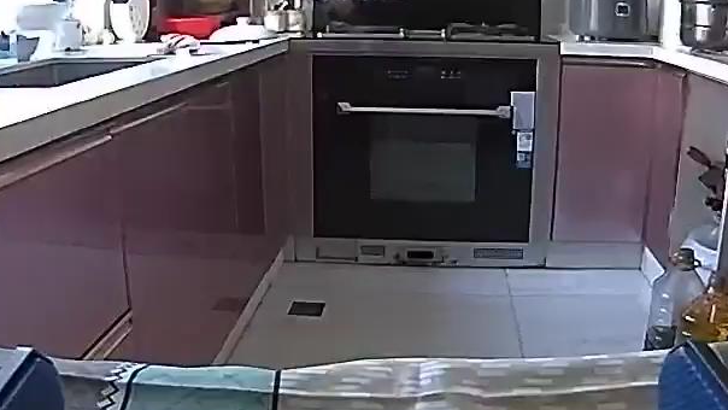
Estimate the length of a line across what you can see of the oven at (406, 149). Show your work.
True size ~ 81.4 cm
Edges: (309, 145), (553, 156)
Apparent size = sqrt((553 - 309)**2 + (156 - 145)**2) = 244 px
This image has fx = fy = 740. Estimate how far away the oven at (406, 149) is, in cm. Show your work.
Depth = focal length * true size / apparent size = 740 * 81.4 / 244 = 246.9 cm
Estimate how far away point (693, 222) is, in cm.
204.4
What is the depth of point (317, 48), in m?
2.43
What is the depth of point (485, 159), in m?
2.46
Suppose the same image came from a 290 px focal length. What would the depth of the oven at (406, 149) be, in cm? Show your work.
Depth = focal length * true size / apparent size = 290 * 81.4 / 244 = 96.7 cm
